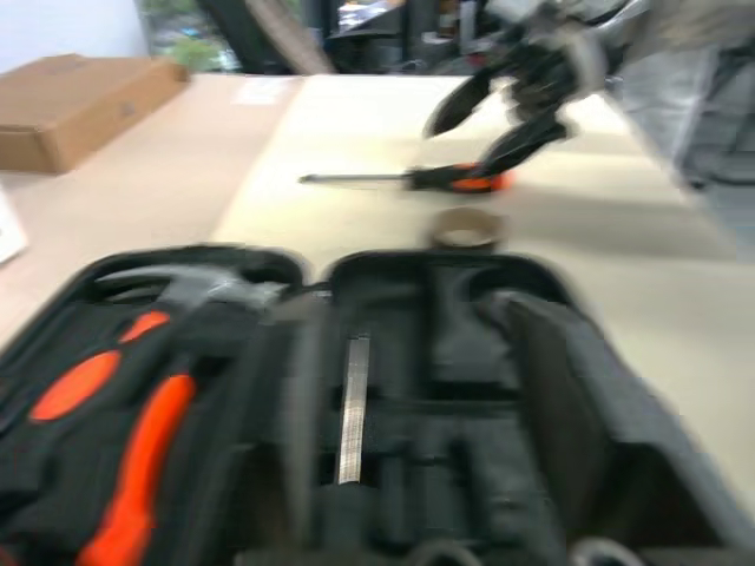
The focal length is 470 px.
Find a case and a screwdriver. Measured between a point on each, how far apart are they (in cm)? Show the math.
Case: at (480, 327), depth ≈ 24.4 cm
Screwdriver: at (446, 179), depth ≈ 39.1 cm
Offset across the image ≈ 11.1 cm
Depth offset = 39.1 − 24.4 = 14.7 cm
Distance = √(offset across the image² + depth offset²) = √(11.1² + 14.7²) = 18.4 cm
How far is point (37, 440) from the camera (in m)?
0.186
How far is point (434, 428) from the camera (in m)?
0.196
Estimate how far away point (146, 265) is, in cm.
28.4
